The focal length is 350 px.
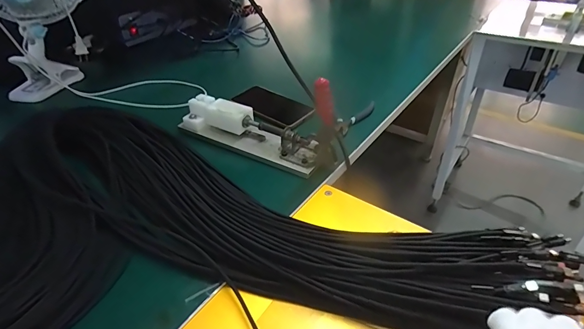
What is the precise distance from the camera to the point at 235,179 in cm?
56.6

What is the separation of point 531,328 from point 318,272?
0.586 ft

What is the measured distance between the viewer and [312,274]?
354mm

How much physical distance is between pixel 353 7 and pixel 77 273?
1.483 meters

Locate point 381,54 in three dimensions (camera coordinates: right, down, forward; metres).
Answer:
(0.394, -0.485, 1.544)

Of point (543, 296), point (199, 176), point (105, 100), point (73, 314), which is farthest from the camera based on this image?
point (105, 100)

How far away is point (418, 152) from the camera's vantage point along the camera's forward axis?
1747 millimetres

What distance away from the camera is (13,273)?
35.6 centimetres

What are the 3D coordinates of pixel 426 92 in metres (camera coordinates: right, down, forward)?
(0.624, -0.335, 1.632)

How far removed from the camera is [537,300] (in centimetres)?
30.4

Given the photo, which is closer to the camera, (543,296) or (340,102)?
(543,296)

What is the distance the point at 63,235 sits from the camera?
402 mm

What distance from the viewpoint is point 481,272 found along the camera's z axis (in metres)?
0.330

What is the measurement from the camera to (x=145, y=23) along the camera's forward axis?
96.1 centimetres

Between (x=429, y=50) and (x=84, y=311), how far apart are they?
156.4cm

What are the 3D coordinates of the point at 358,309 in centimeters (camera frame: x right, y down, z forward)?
(6.6, 14.4, 34.8)

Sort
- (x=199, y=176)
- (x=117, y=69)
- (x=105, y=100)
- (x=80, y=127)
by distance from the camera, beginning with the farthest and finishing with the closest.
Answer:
(x=117, y=69), (x=105, y=100), (x=80, y=127), (x=199, y=176)

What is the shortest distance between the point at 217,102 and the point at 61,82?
451mm

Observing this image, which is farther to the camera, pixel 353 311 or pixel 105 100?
pixel 105 100

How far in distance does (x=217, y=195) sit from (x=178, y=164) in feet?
0.326

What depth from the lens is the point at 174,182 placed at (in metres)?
0.465

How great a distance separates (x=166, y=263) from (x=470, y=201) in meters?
1.481
